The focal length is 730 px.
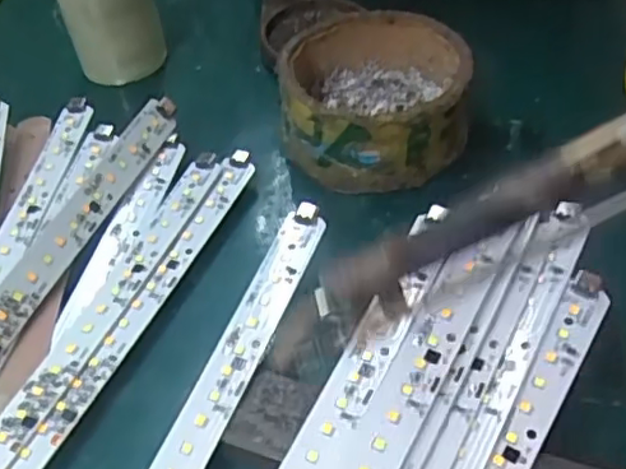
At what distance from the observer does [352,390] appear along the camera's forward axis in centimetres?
24.6

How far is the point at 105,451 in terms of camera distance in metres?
0.257

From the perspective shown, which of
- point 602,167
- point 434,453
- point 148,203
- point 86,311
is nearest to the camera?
point 602,167

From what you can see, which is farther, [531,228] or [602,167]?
[531,228]

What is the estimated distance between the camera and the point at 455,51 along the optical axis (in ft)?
1.092

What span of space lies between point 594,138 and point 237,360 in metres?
0.143

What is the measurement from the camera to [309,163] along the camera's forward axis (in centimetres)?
33.8

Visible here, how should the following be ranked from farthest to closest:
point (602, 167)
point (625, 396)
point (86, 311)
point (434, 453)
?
point (86, 311) → point (625, 396) → point (434, 453) → point (602, 167)

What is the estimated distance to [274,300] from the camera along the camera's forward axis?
271mm

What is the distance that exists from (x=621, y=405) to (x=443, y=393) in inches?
2.73

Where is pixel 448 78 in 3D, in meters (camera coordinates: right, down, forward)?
(0.065, -0.075, 0.351)

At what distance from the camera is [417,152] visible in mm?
325

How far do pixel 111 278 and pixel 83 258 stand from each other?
17 millimetres

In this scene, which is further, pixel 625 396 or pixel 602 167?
pixel 625 396

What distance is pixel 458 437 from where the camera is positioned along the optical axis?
0.761ft

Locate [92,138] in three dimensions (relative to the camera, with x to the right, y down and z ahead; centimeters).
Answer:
(-10.5, -4.6, 34.2)

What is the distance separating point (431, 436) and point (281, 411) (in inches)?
2.03

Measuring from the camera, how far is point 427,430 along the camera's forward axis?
231mm

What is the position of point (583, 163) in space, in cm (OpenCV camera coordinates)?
(6.3, -1.7, 17.3)

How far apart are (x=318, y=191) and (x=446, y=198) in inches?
2.36

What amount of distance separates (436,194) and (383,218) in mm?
29

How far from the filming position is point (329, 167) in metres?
0.333
